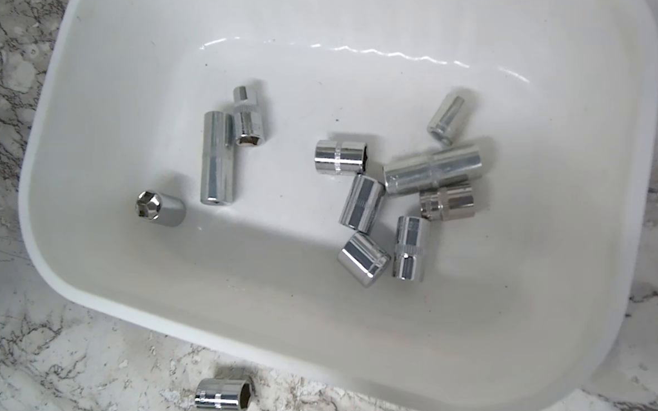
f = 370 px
Report the depth value at point column 654, row 362. Answer in centimeters. Answer in a sentence.
Answer:
Looking through the camera, point column 654, row 362 is about 15.6 centimetres away.
Is point column 533, row 241 in front of point column 274, row 301, as seen from the camera?
Answer:
yep
Depth reading at point column 463, row 224, in centimeters? Answer in a sentence.
Answer:
Measured from the camera, point column 463, row 224 is 18.6 centimetres away.
Could you tell me how far apart point column 62, row 197 and point column 274, row 301 really are, in centimeters? Answer in a sentence.
Answer:
distance from point column 62, row 197 to point column 274, row 301 is roughly 11.1 centimetres
Which is farther away in this picture, point column 268, row 44 or point column 518, row 185? Answer in a sentence.
Answer:
Of point column 268, row 44 and point column 518, row 185, the one farther from the camera is point column 268, row 44.
